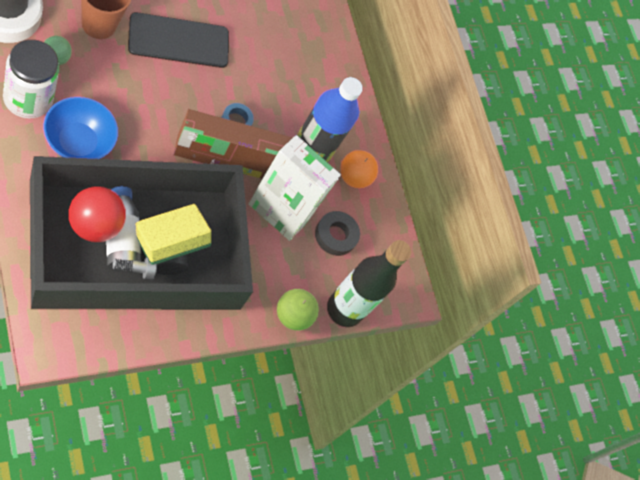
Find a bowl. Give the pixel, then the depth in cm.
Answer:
(80, 128), 168.6 cm

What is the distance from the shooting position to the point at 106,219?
1533 mm

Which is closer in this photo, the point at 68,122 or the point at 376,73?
the point at 68,122

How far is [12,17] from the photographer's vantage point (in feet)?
5.536

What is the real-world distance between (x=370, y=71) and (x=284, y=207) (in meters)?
0.500

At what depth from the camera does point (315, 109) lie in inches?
65.79

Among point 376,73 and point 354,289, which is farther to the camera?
point 376,73

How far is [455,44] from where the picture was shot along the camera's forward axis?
178.2 cm

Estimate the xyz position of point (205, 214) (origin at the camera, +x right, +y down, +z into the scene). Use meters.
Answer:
(-0.172, -0.038, 1.694)

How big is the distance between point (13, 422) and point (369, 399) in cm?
76.6

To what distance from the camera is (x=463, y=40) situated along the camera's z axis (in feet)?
10.427

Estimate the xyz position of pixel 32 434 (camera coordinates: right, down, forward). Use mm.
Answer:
(-610, 413, 2389)

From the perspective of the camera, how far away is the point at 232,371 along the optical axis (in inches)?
101.58

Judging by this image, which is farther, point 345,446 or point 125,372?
point 345,446

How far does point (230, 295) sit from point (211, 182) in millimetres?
190

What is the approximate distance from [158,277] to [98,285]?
12.7 cm

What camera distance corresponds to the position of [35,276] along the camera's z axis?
1.501m

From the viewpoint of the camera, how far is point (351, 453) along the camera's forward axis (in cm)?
258.9
